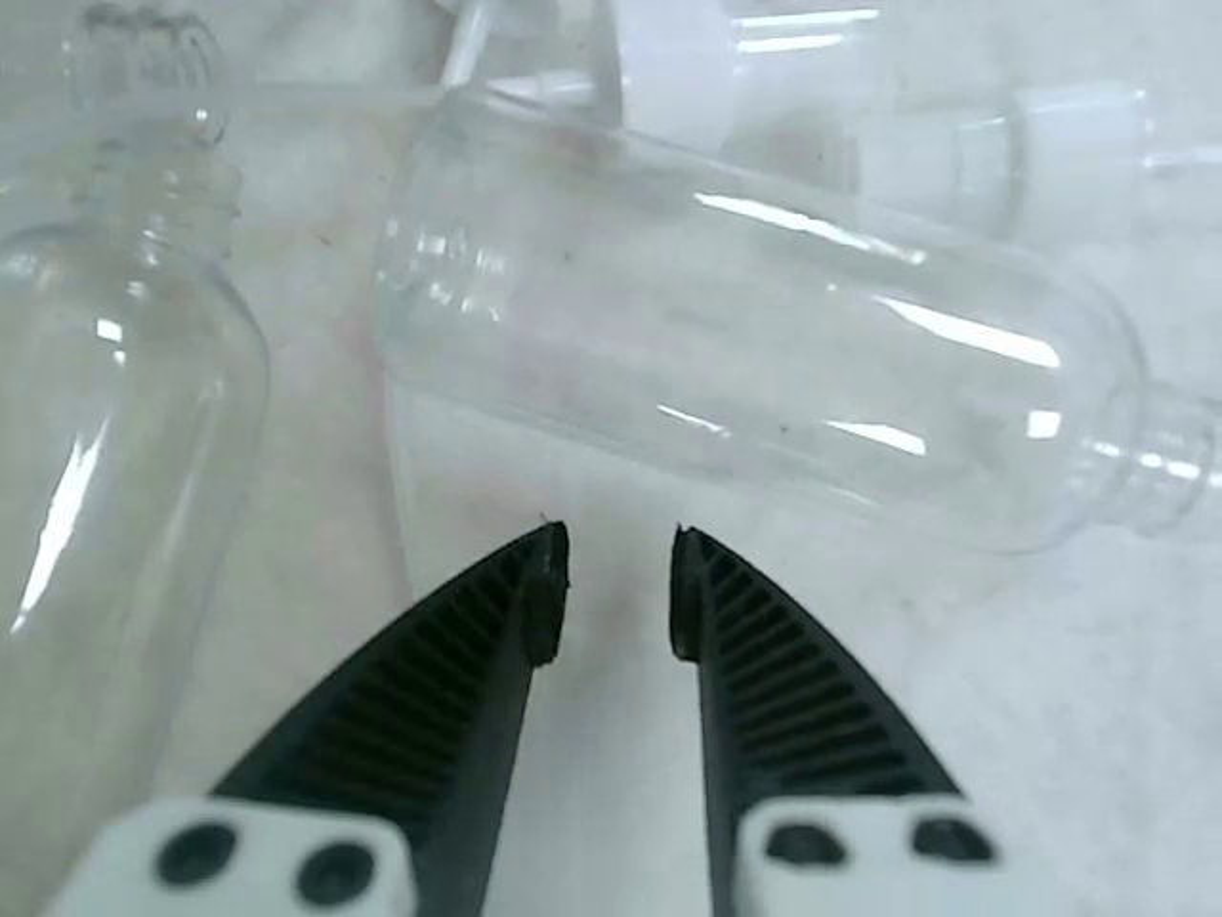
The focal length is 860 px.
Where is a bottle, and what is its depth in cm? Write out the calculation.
Position in the image: (646, 300)
Opposite edges: (766, 488), (852, 201)
Size in the image = √((852 − 766)² + (488 − 201)²) = 300 px
Actual size ≈ 6.2 cm
Distance = focal length × actual size ÷ size in the image = 860 × 6.2 ÷ 300 = 17.8 cm
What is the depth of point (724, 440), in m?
0.178
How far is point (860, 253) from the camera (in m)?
0.181
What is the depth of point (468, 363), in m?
0.178
